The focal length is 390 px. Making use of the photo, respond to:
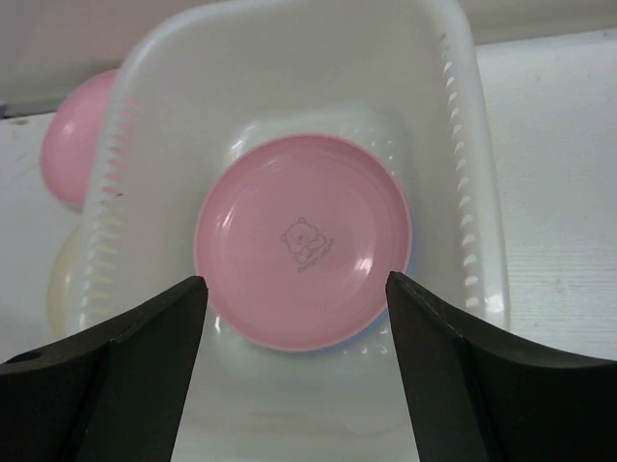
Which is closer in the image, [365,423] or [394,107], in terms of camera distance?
[365,423]

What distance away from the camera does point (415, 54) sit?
0.294 meters

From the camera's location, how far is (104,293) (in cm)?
28.5

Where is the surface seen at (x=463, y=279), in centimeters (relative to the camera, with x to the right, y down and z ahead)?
(9.0, 2.8, 22.1)

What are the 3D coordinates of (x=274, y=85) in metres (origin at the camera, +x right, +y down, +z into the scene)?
(-0.035, -0.149, 0.393)

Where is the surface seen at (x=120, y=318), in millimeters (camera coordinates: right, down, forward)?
(-49, 23, 100)

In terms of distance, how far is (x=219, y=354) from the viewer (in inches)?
15.03

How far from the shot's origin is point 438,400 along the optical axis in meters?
0.091

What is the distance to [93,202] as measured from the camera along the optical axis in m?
0.296

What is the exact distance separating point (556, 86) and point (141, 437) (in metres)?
0.443

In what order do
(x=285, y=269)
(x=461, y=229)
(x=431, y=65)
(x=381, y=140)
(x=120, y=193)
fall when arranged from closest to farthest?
(x=461, y=229)
(x=431, y=65)
(x=120, y=193)
(x=285, y=269)
(x=381, y=140)

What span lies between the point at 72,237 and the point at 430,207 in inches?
16.96

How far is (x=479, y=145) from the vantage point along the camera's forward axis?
0.225 meters

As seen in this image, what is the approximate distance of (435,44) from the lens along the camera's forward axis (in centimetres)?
26.2

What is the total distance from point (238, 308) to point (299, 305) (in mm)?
56

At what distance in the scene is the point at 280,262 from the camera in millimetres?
363

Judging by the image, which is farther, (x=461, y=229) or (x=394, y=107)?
(x=394, y=107)

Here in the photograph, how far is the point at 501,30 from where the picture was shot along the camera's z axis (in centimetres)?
40.3

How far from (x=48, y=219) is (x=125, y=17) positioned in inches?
10.96

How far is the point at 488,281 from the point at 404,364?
4.10 inches

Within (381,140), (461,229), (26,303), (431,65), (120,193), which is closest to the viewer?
(461,229)

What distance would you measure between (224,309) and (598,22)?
460 mm

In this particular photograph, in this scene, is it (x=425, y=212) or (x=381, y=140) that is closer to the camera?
(x=425, y=212)
